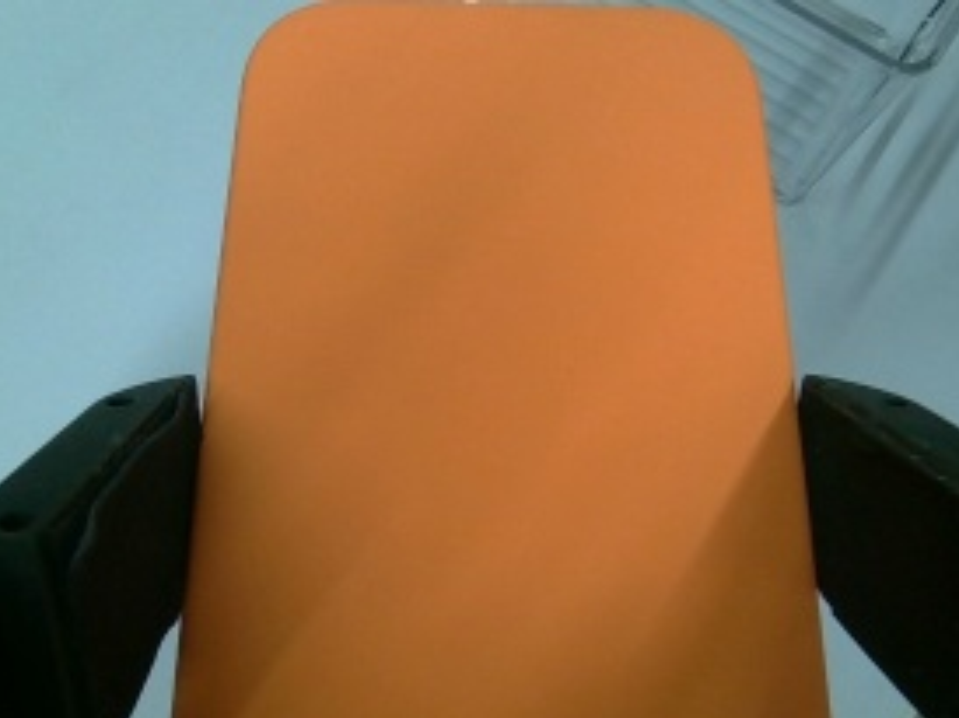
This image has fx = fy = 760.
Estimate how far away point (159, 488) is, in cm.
8.0
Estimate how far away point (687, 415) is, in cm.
8.7
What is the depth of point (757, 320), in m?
0.091
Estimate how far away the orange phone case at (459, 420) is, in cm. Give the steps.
Physical size: about 6.8 cm
Edge pixels: (208, 420), (796, 420)
Size in pixels = 796 - 208 = 588 px
Distance = focal length * physical size / size in pixels = 760 * 6.8 / 588 = 8.8 cm
